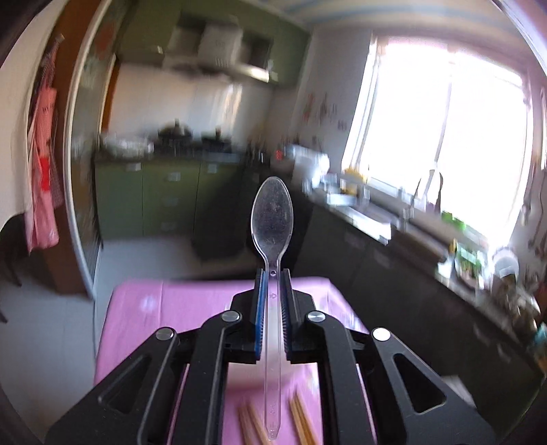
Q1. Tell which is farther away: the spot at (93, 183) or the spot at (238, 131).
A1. The spot at (238, 131)

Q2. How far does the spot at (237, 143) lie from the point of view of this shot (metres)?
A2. Approximately 2.226 meters

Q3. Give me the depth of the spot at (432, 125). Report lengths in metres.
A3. Approximately 1.063 meters

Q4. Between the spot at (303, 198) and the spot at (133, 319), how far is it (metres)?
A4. Approximately 1.092 meters

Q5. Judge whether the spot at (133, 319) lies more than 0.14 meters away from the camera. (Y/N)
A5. Y

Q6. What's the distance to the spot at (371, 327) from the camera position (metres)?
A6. Approximately 0.883 meters

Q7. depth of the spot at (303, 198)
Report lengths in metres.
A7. Approximately 1.252 meters

